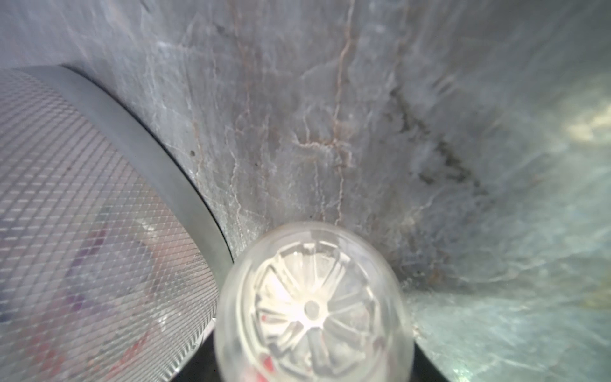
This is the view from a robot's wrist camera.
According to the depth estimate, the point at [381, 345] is 7 centimeters from the camera.
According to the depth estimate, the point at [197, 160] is 12 centimeters from the camera.
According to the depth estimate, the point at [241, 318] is 8 centimeters from the camera.
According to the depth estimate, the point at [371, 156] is 7 centimeters from the camera.
